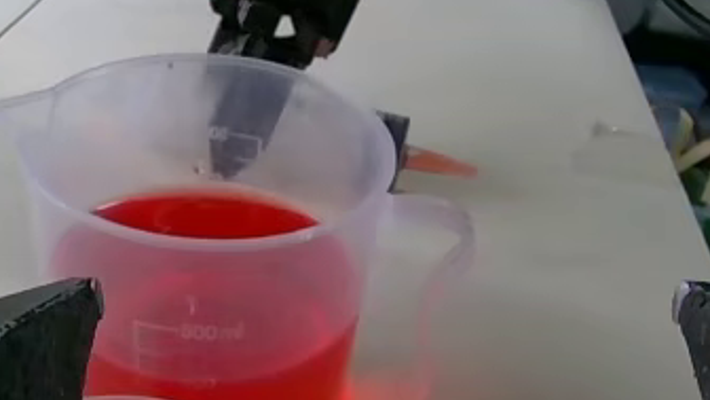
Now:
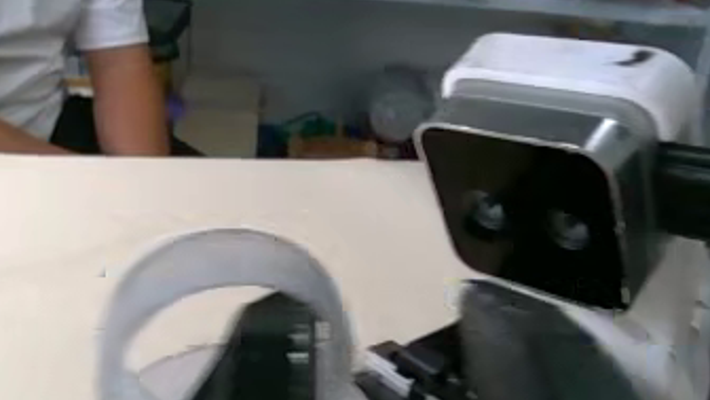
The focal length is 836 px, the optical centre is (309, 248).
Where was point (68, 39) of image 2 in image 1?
out of view
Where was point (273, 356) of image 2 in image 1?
on the gripper
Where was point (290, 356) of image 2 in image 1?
on the gripper
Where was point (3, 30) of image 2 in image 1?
out of view
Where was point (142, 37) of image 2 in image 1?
out of view
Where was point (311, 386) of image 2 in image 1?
on the gripper
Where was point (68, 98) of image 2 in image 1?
out of view
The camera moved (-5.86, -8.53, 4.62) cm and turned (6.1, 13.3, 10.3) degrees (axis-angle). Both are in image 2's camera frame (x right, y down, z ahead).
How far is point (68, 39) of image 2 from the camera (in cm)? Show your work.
In image 1: out of view, so can't triangulate
Depth ≈ 97.4 cm
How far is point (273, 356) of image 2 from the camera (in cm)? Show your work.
In image 1: it moves with the camera, so can't triangulate
Depth ≈ 8.5 cm
